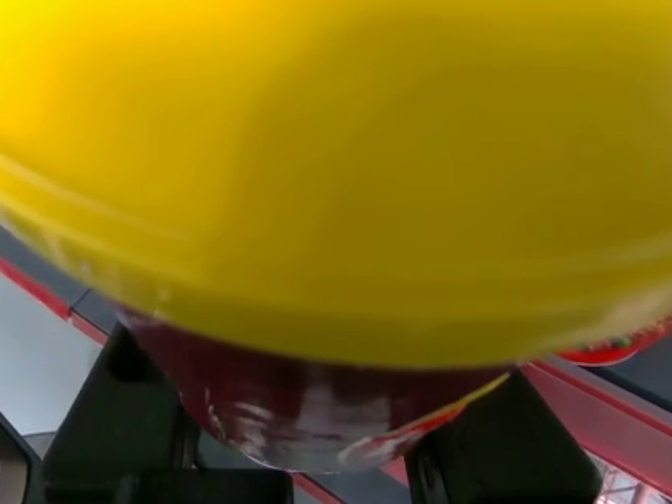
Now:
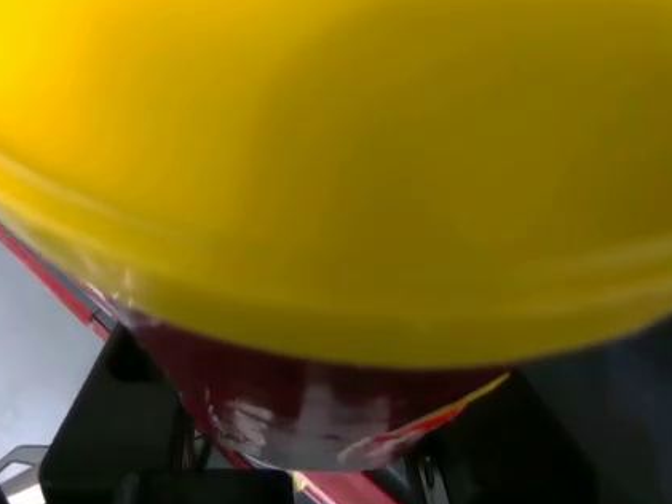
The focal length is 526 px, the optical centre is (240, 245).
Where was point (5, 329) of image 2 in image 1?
out of view
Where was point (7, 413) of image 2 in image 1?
out of view
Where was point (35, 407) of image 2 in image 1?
[21, 410]
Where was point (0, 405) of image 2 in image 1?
out of view
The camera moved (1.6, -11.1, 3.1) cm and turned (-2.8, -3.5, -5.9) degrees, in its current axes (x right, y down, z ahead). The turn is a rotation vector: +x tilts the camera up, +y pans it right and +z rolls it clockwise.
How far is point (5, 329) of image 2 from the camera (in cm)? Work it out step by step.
In image 1: out of view, so can't triangulate
Estimated depth ≈ 135.4 cm
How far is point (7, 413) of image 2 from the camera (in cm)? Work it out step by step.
In image 1: out of view, so can't triangulate
Estimated depth ≈ 126.9 cm
